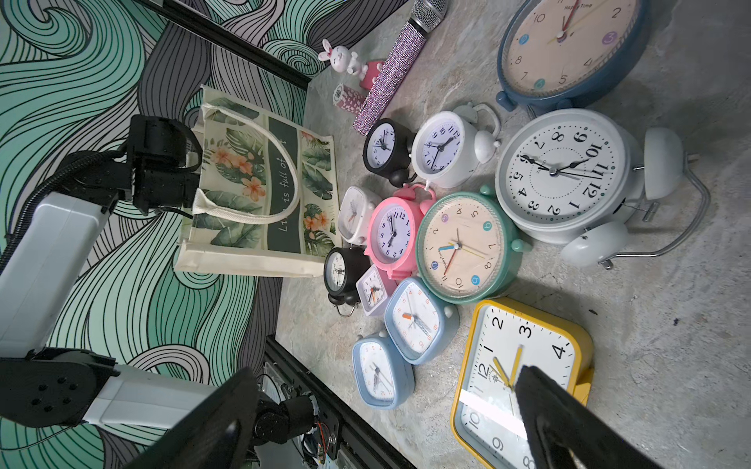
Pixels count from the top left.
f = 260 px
how much left or right till im lined up with the pale twin-bell alarm clock at (450, 149) 8.5 centimeters right
The bag at (262, 228), left of the hand or right of it? Left
Quick one: lateral offset from the jaws to the yellow clock at (517, 336)? 13.3 centimeters right
